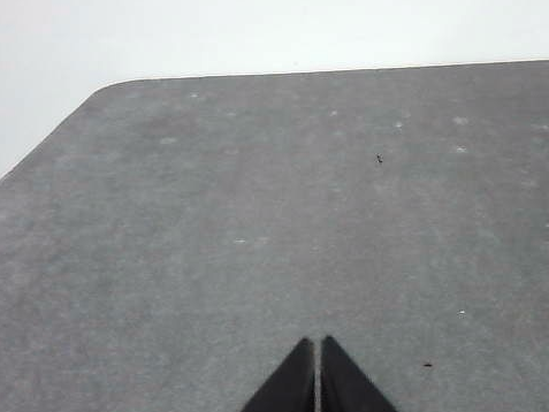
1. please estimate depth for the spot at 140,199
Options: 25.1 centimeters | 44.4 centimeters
44.4 centimeters
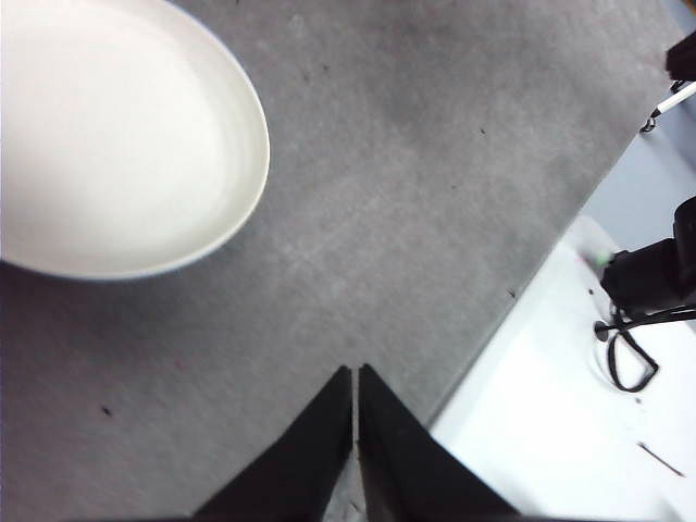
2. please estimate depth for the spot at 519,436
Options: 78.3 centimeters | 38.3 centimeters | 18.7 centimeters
38.3 centimeters
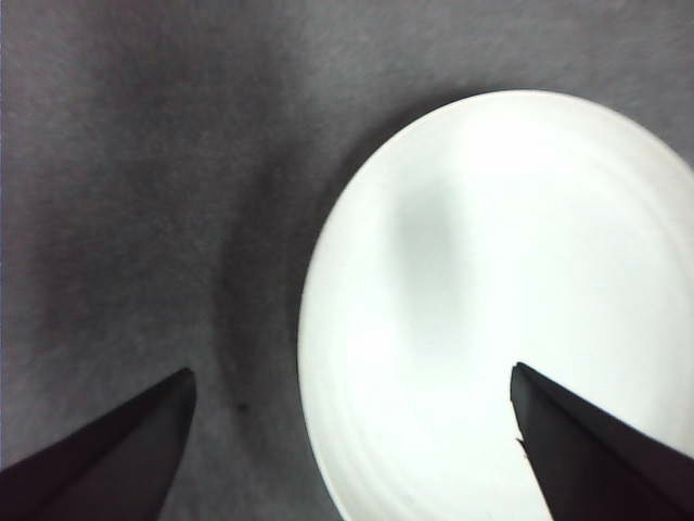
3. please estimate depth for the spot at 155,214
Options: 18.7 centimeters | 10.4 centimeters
18.7 centimeters
